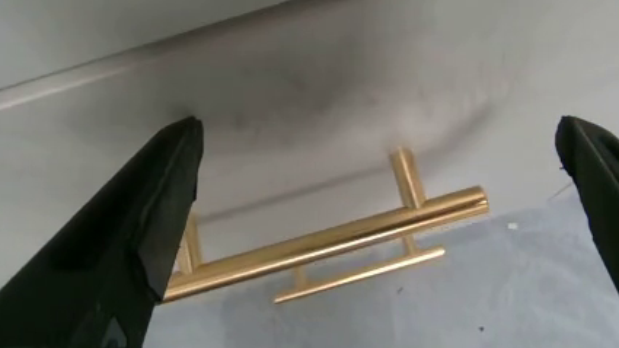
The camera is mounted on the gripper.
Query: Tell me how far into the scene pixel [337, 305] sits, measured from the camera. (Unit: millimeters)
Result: Around 622 mm.
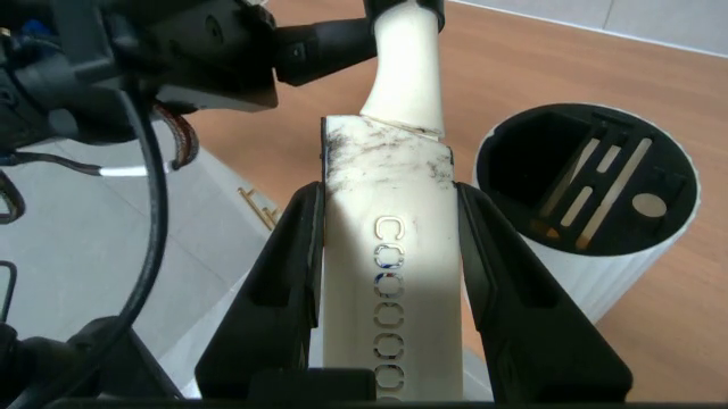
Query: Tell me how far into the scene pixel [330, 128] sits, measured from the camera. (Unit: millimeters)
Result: Around 146 mm.
